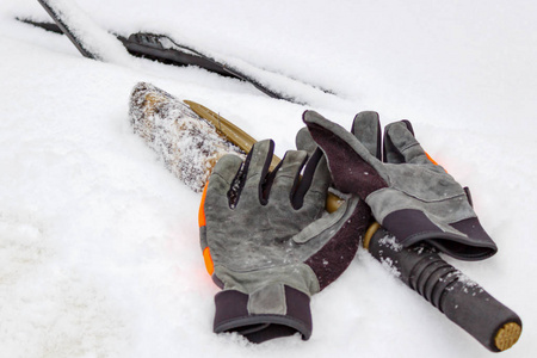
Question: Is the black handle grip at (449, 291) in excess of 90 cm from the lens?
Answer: nope

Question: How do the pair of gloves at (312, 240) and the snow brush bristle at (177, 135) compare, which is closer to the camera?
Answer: the pair of gloves

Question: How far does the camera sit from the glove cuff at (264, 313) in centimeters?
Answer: roughly 63.9 cm

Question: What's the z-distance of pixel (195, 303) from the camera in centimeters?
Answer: roughly 67.9 cm

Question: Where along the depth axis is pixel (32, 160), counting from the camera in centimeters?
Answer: roughly 85.2 cm

